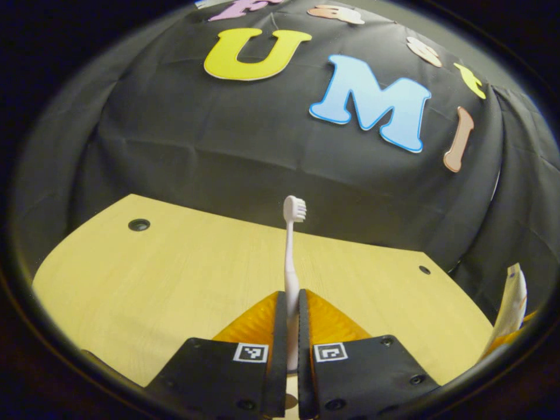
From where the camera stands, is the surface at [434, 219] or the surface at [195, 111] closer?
surface at [195, 111]
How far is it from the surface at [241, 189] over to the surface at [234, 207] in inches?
2.4
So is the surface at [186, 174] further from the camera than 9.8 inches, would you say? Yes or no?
yes
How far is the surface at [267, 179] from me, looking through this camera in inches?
18.6
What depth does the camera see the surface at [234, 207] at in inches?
19.5
